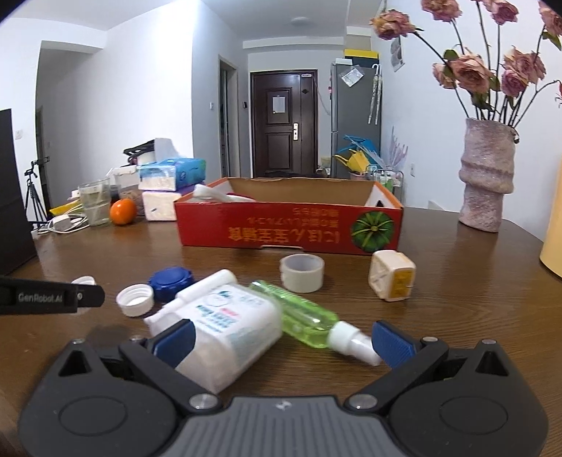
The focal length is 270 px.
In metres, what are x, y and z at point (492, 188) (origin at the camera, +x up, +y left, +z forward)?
(0.097, -0.430, 0.429)

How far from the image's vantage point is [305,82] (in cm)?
423.0

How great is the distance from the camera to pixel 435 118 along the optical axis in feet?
4.226

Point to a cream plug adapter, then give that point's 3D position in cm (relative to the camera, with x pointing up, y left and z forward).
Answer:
(391, 275), at (-4.4, -10.8, 24.6)

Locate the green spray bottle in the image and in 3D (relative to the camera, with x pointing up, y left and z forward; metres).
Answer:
(306, 315), at (-0.066, -0.019, 0.199)

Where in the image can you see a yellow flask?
[561, 213]

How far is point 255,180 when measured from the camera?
22.90 inches

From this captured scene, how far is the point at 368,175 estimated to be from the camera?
81.96 inches

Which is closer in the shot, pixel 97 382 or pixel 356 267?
pixel 97 382

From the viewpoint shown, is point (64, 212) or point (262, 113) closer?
point (64, 212)

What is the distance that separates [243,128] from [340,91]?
205.2 cm

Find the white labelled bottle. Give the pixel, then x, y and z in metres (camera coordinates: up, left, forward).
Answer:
[229, 323], at (-0.062, 0.034, 0.169)

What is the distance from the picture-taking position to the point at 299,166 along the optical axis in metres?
4.744

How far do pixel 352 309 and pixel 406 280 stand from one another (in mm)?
64

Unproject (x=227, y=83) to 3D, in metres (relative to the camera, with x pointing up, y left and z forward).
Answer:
(2.252, 0.827, 3.718)

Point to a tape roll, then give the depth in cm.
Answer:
(302, 273), 27.3 cm

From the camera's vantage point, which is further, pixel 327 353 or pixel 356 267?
pixel 356 267

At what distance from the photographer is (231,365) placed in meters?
0.153

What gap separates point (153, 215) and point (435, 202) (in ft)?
4.573

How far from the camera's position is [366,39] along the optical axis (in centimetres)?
289.5

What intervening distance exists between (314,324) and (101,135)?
12.024 feet

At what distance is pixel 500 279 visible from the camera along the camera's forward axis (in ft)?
0.934

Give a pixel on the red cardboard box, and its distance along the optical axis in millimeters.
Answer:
(289, 228), 366 millimeters
